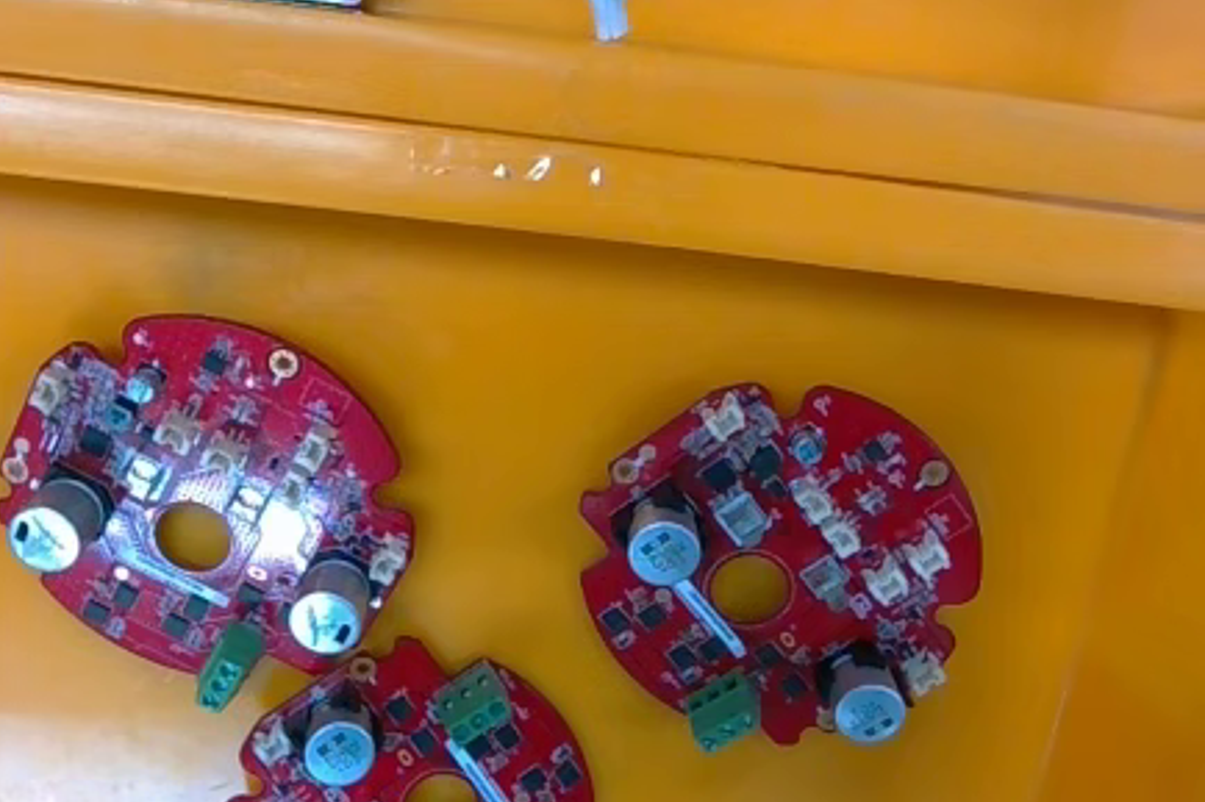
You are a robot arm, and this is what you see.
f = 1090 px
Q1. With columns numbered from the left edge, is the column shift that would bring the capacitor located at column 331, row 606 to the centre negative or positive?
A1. positive

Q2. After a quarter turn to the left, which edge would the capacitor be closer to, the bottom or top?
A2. bottom

